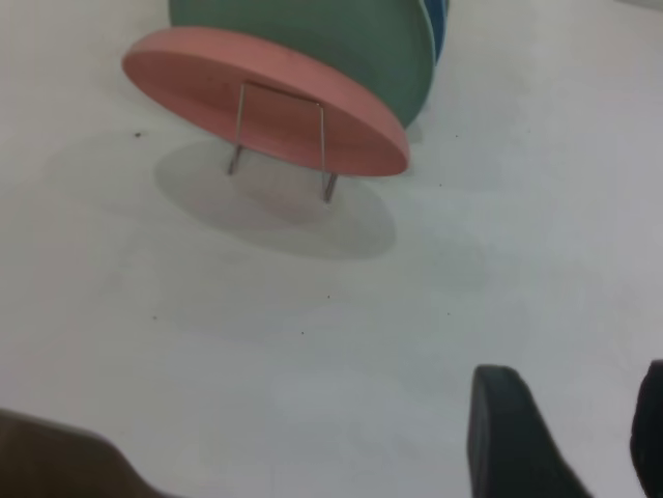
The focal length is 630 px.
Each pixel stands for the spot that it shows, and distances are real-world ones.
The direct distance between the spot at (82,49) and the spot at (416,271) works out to 14.7 inches.
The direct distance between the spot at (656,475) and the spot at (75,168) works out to 19.4 inches.
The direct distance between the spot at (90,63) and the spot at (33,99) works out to 2.4 inches.
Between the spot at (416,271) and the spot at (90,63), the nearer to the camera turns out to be the spot at (416,271).
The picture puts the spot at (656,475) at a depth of 4.7 inches.
